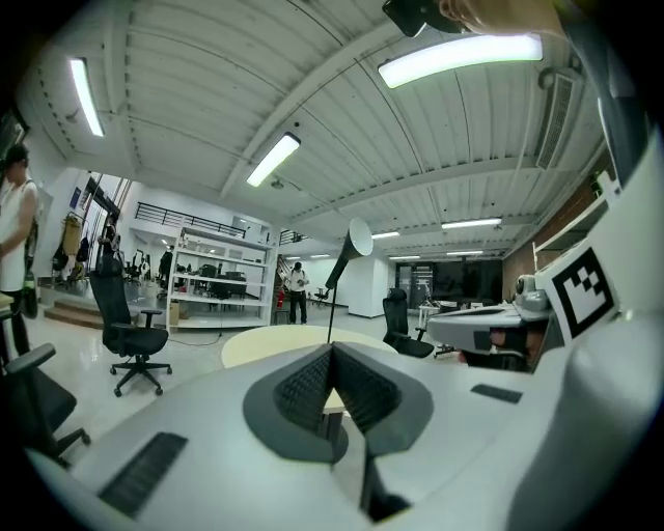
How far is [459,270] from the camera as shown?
2.397 metres

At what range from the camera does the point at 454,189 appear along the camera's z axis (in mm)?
2258

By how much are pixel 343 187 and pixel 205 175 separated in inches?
110.79

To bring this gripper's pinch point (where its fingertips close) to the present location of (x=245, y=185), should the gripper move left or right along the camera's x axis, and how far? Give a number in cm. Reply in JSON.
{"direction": "left", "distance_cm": 184.8}

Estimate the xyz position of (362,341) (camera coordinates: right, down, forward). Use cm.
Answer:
(21.4, 57.7, 109.4)

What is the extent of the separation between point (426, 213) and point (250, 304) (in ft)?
14.640

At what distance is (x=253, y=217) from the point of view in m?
3.664

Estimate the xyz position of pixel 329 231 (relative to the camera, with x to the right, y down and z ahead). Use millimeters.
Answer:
(-157, -1143, 5315)

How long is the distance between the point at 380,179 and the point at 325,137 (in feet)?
3.926

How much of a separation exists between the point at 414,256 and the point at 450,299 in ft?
9.745

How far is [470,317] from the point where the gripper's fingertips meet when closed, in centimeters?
13.9

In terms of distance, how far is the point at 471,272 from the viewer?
2240mm

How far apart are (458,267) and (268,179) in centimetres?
388.4

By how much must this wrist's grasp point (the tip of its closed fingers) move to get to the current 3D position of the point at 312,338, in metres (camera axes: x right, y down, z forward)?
(-0.162, 0.486, 0.964)

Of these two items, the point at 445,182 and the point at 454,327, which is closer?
the point at 454,327

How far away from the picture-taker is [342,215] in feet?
12.767

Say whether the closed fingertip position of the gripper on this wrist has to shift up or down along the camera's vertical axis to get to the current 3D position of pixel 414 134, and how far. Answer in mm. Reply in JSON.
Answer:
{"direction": "up", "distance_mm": 1650}

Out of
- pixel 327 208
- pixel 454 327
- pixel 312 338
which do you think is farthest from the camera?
pixel 327 208

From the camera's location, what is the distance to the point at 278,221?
4.110 meters

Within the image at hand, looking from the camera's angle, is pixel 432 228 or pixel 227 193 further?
pixel 432 228

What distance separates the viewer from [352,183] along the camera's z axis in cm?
263.5

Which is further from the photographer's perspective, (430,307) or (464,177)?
(430,307)

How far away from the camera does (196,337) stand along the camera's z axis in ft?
6.650

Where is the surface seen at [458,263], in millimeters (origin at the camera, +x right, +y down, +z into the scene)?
(2250, -17, 2411)

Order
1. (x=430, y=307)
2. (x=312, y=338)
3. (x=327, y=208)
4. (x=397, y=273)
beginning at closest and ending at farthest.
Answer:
1. (x=312, y=338)
2. (x=327, y=208)
3. (x=430, y=307)
4. (x=397, y=273)

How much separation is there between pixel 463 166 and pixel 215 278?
461.8 centimetres

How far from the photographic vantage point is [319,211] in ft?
11.901
